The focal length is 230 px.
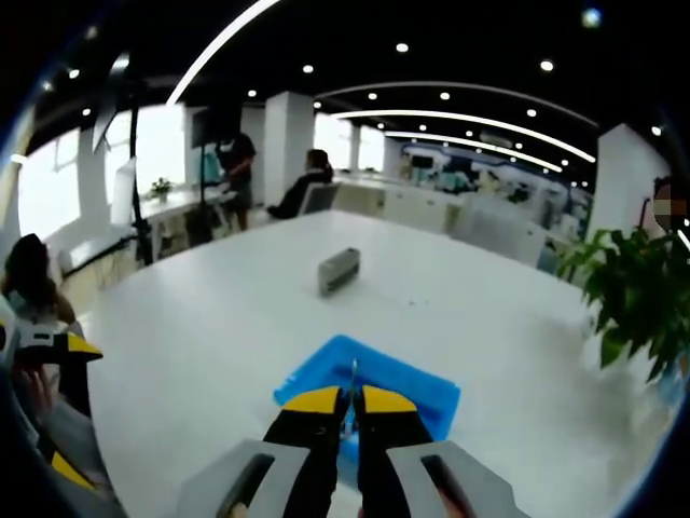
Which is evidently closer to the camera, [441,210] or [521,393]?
[521,393]

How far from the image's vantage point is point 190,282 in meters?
0.461

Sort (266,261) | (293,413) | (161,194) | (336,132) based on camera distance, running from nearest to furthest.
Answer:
1. (293,413)
2. (266,261)
3. (161,194)
4. (336,132)

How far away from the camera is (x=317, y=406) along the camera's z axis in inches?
3.18

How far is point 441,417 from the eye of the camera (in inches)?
8.30

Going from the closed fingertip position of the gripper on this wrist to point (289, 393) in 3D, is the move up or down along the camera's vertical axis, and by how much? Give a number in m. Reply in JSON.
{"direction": "down", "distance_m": 0.063}

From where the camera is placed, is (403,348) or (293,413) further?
(403,348)

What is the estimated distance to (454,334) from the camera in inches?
14.60

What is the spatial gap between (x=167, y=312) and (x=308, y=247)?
1.461 feet

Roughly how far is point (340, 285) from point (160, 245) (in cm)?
196.0

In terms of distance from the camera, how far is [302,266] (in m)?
0.575

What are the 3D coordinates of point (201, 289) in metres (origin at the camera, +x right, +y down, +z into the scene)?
(-0.335, 0.034, 0.441)

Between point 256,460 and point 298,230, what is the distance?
2.769ft

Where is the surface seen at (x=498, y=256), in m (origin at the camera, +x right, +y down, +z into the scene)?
(0.597, -0.074, 0.763)

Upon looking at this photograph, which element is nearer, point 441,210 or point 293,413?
point 293,413

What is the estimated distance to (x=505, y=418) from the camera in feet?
0.685

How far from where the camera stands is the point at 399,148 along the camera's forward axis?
5021 millimetres

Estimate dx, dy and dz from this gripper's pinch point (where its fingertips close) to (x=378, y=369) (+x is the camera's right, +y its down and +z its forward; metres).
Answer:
(0.034, 0.055, 0.138)

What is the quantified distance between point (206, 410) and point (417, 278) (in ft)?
1.686

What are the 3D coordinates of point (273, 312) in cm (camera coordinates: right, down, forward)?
(-13.8, 6.9, 39.9)

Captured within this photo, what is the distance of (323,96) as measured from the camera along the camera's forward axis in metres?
3.373

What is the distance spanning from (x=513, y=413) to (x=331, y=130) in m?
5.528

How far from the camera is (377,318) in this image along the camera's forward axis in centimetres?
40.3

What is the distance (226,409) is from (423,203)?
254.5cm

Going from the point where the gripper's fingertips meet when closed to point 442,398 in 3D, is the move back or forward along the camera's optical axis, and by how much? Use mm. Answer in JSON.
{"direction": "forward", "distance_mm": 96}

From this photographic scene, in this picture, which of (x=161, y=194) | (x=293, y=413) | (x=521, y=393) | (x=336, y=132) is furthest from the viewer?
(x=336, y=132)

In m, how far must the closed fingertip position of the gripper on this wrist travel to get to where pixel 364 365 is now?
0.157
